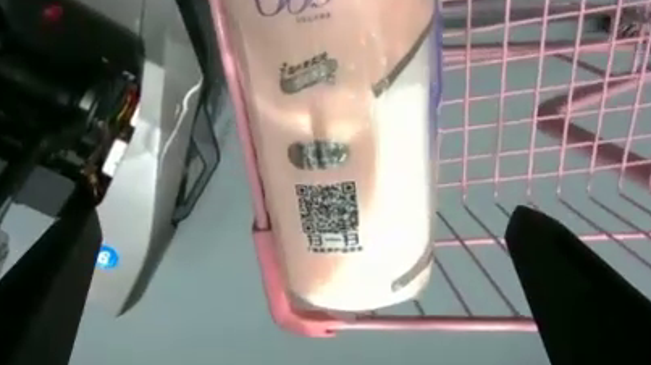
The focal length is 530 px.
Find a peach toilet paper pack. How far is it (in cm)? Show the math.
Pixel: (333, 115)
Opposite edges: (248, 133), (435, 130)
Size in pixels = sqrt((435 - 248)^2 + (133 - 130)^2) = 187 px
True size: about 8.1 cm
Distance = focal length * true size / size in pixels = 530 * 8.1 / 187 = 23.0 cm
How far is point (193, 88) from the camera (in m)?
0.74
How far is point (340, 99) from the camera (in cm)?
20.8
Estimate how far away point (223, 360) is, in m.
1.26
